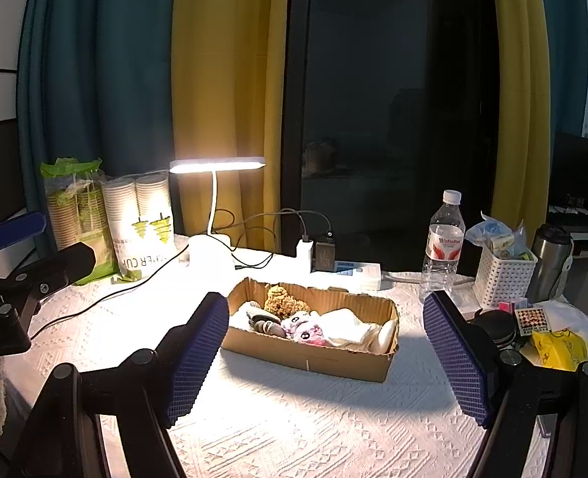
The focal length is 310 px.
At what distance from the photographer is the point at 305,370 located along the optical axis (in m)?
0.422

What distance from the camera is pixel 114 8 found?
0.518 metres

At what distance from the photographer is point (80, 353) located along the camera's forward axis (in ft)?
1.289

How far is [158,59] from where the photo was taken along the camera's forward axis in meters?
0.645

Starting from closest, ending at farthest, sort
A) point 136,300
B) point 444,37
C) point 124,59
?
point 136,300 → point 124,59 → point 444,37

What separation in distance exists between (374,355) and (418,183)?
31.04 inches

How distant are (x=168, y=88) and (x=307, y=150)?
0.482 metres

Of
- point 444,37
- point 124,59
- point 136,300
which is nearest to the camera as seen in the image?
point 136,300

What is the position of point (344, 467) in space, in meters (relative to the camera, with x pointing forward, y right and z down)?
(0.275, 0.047, 0.260)

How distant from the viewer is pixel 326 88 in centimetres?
89.1

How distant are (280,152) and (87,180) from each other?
0.479m

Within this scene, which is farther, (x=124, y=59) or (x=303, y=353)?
(x=124, y=59)

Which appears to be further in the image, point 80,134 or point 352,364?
point 80,134

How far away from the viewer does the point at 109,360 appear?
0.397 meters

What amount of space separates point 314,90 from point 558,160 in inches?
48.67

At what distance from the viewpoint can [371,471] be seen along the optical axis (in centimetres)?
26.6

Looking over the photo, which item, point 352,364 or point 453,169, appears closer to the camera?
point 352,364

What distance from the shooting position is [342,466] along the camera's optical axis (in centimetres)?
27.6

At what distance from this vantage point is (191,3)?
0.546m

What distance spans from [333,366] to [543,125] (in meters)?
1.049

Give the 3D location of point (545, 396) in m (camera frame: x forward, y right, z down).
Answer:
(0.058, 0.070, 0.049)

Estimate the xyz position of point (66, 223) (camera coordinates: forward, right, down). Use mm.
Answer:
(504, -467, -17)

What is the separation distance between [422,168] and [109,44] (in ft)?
3.419
